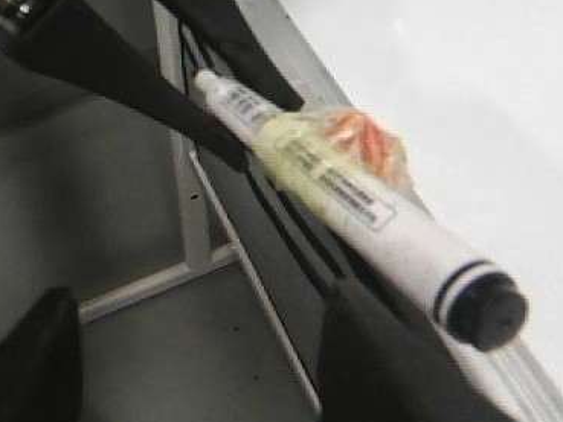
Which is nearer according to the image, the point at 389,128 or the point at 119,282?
the point at 389,128

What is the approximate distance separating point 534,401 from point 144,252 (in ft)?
3.43

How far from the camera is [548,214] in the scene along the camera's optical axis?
0.760 feet

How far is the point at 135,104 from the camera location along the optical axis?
18.7 centimetres

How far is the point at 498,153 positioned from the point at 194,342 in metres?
0.96

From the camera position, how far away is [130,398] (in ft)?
3.65

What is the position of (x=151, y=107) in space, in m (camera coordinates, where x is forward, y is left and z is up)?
(0.189, 0.033, 0.027)

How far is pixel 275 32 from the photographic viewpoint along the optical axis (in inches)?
11.85

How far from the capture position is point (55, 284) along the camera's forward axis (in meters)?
1.20

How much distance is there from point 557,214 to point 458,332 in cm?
10.8

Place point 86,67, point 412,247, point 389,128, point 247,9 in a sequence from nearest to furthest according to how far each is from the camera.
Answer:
point 412,247, point 86,67, point 389,128, point 247,9

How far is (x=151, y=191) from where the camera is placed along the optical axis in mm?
1287

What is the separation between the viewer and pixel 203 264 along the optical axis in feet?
3.82

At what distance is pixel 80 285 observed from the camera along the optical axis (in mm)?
1201

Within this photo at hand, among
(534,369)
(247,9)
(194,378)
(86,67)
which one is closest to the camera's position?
(86,67)

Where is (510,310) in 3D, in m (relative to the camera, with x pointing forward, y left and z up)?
(0.136, -0.039, -0.017)

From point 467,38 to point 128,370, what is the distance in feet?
3.19

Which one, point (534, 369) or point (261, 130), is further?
point (534, 369)

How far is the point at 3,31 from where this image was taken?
16.9 centimetres

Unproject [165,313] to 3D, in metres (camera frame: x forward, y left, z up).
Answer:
(1.177, 0.181, -0.159)

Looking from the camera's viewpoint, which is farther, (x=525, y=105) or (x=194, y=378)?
(x=194, y=378)

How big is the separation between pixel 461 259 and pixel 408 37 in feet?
0.48

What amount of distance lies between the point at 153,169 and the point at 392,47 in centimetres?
107.4
